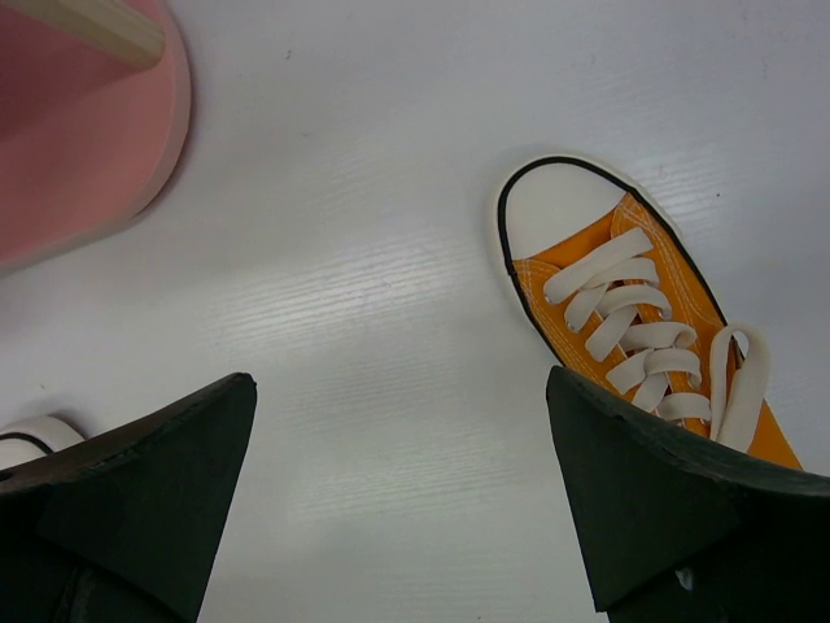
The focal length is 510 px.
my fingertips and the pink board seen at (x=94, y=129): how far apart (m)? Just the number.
0.297
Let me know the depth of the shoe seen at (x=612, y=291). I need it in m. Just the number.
0.234
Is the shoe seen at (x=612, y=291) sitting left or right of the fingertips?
right
